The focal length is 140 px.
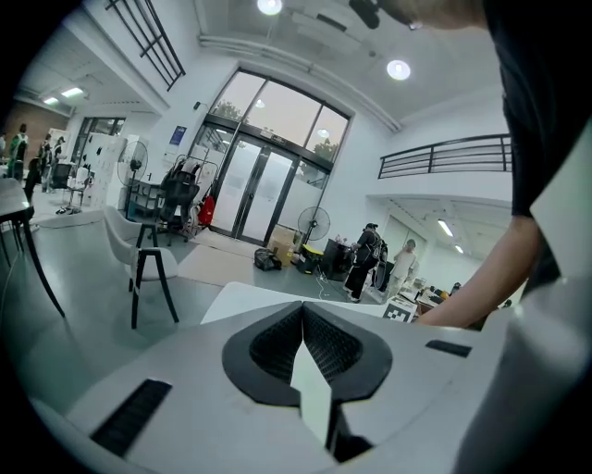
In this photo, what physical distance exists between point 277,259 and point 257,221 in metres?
1.32

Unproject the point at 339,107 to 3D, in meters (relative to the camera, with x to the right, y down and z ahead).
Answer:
(1.132, -3.673, 3.121)

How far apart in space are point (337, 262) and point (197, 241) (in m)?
2.91

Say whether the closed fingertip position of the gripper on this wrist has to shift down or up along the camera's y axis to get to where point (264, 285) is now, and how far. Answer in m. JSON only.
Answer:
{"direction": "down", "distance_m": 0.666}

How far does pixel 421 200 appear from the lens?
2.69m

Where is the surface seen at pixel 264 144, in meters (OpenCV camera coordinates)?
(-0.857, -2.168, 2.965)

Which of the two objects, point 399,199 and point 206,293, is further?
point 399,199

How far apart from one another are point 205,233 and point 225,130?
2477mm

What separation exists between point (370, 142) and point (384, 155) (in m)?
0.58

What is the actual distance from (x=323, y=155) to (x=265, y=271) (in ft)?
10.57

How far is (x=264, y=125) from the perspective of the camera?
284.2 cm

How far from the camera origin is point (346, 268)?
3.18m

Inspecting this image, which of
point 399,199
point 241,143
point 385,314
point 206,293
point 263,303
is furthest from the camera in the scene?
point 399,199

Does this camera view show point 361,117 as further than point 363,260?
Yes

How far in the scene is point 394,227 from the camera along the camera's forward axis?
4.29m

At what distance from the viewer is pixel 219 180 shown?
2.88 meters

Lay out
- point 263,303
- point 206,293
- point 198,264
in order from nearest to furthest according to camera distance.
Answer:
point 263,303 → point 206,293 → point 198,264

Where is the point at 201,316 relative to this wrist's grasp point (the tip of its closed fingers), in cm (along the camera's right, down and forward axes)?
(-88.6, 67.2, 87.8)

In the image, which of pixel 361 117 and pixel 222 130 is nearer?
pixel 222 130

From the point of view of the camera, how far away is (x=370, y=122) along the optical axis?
323.5 cm

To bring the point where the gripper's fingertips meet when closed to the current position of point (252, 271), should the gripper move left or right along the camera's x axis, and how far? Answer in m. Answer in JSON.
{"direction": "left", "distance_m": 0.755}

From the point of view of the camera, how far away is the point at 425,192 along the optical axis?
2090mm

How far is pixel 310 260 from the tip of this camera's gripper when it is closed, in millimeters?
2686

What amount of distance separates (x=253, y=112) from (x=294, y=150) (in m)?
1.44

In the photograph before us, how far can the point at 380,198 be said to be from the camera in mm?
3831

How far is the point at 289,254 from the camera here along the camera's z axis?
110.65 inches

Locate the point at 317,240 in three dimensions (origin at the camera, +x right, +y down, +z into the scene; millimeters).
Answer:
(460, 137, 3535)
